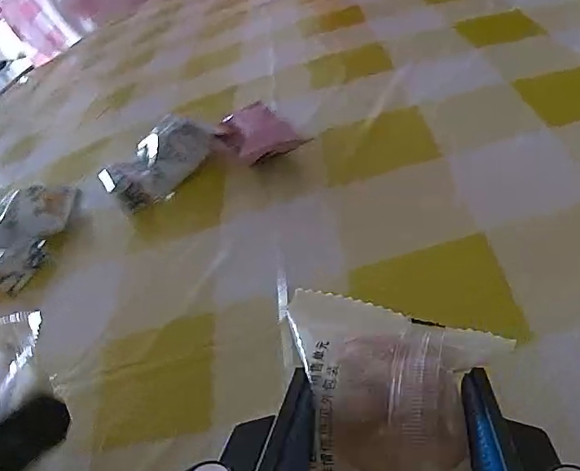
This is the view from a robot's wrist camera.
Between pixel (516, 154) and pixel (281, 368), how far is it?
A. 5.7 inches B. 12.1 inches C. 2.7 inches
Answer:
A
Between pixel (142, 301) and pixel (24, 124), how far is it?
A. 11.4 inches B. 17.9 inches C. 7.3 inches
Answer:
B
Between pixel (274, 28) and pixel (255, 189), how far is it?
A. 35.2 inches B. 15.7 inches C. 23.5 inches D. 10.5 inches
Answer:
D
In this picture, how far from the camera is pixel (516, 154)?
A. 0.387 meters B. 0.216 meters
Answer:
B
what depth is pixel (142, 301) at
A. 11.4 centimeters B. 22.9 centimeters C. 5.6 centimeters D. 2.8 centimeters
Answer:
B
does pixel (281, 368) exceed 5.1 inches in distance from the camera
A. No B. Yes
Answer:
B
